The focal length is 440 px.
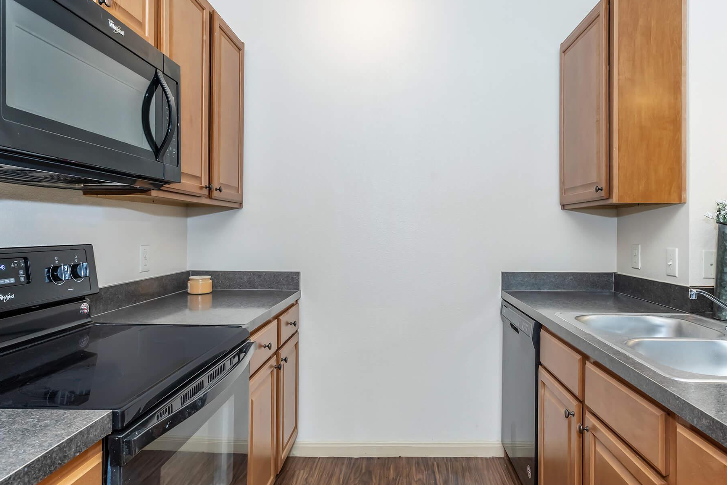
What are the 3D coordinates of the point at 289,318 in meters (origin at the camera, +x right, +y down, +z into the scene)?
(-0.37, 0.38, 2.20)

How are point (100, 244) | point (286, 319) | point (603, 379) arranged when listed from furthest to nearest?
point (286, 319)
point (100, 244)
point (603, 379)

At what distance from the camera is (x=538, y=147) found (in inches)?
93.7

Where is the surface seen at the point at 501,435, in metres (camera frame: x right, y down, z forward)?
(0.77, 1.07, 2.37)

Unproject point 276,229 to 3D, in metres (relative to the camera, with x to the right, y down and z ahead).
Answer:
(-0.48, -0.07, 2.47)

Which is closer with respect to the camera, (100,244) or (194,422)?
(194,422)

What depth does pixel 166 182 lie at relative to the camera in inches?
60.2

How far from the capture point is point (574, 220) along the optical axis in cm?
237

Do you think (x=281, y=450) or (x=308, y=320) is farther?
(x=308, y=320)

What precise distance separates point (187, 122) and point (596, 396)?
178cm

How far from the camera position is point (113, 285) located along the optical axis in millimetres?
1813

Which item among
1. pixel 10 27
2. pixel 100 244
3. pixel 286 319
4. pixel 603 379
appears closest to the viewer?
pixel 10 27

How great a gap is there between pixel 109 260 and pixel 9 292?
1.97 feet

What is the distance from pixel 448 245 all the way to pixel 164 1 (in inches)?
66.2

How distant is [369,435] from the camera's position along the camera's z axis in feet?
7.95

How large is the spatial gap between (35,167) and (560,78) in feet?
7.70

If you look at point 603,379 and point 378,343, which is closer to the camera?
point 603,379

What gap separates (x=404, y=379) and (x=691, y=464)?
5.44 ft

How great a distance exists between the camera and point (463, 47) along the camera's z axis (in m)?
2.41

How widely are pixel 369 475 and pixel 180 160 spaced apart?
5.74ft

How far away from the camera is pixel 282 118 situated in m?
2.45

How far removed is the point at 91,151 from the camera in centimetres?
115

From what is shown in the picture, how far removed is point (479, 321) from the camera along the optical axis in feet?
7.90
